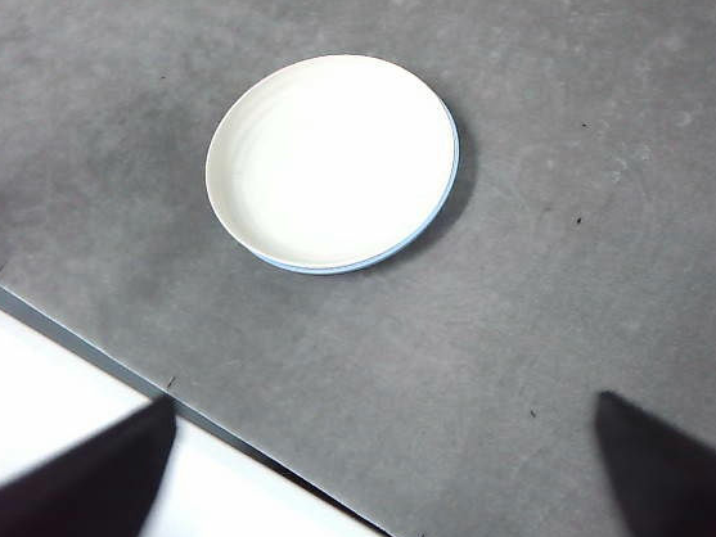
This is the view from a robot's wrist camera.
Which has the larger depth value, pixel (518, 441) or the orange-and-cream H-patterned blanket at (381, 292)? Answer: not in this picture
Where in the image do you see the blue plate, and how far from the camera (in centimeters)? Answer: (435, 207), 44 cm
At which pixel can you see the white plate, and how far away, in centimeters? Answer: (331, 159), 49 cm
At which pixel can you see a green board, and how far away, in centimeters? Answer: not in the image
